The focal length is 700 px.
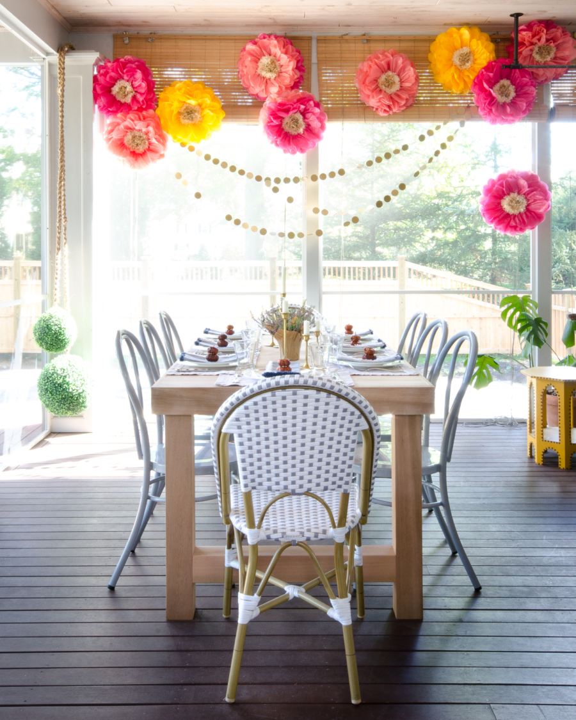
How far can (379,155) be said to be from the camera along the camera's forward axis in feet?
15.5

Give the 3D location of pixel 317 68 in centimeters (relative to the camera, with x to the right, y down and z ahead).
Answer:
(19, -192, 459)

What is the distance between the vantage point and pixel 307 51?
4590mm

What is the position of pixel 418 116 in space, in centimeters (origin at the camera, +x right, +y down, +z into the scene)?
(86, -161, 462)

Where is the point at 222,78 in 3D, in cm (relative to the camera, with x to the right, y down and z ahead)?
(-43, -185, 458)

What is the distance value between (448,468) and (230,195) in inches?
92.6

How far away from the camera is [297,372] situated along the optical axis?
243 cm

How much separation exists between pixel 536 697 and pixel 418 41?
13.3ft

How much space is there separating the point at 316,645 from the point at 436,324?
60.6 inches

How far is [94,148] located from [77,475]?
2.13 meters

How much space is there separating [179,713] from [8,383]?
253cm

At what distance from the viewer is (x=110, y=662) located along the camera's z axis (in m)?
1.98

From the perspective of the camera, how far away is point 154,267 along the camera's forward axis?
488 centimetres

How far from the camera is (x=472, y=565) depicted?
2635 millimetres

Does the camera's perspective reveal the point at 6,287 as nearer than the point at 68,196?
Yes

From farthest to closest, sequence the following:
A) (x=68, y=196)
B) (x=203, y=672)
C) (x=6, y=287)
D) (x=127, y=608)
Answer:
(x=68, y=196) → (x=6, y=287) → (x=127, y=608) → (x=203, y=672)

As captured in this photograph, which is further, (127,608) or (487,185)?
(487,185)

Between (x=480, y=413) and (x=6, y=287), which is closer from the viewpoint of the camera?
(x=6, y=287)

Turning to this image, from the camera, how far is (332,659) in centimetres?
200

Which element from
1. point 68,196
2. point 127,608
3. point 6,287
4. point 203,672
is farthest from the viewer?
point 68,196

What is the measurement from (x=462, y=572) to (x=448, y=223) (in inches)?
117

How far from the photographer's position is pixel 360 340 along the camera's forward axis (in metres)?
3.40

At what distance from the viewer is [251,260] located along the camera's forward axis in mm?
4906
